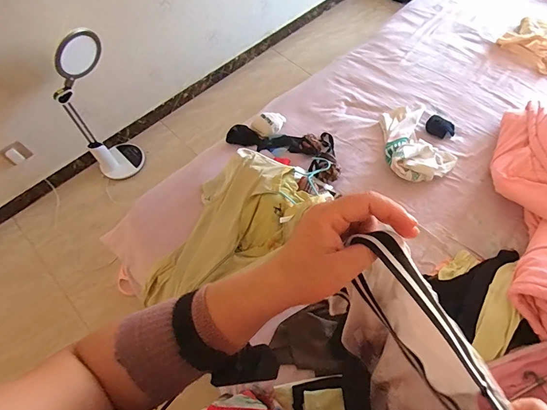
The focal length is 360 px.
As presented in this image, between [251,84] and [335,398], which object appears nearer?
[335,398]

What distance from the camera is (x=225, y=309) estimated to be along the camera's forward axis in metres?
0.313

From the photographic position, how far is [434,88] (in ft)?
3.987

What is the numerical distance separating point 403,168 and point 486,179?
26.9 cm

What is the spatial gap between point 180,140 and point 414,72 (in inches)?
43.71

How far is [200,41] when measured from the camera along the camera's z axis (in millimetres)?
1739

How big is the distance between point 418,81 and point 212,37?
3.364 ft

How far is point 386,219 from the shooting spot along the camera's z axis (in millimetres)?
289

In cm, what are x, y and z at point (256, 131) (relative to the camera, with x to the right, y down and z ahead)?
(-5.2, -23.9, 117.2)

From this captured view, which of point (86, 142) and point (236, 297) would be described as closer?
point (236, 297)

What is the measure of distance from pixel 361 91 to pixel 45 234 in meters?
1.405

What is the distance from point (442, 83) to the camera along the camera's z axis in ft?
3.996

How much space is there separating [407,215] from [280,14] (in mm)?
1966

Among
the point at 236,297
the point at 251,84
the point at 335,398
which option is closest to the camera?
the point at 236,297

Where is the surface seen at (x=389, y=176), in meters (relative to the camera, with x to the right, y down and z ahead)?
(0.359, -0.089, 1.073)

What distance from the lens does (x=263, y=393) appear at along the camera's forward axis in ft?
2.868

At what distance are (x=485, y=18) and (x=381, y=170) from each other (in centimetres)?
85.2

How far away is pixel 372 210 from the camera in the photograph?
0.286 meters

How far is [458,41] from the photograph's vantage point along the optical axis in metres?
1.320

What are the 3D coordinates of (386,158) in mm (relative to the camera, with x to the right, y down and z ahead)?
(353, -147, 1092)

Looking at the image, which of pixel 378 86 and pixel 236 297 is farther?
pixel 378 86

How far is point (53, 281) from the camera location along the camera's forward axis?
155.7 cm

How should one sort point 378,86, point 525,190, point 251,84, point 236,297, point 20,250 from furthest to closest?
point 251,84 > point 20,250 > point 378,86 > point 525,190 > point 236,297
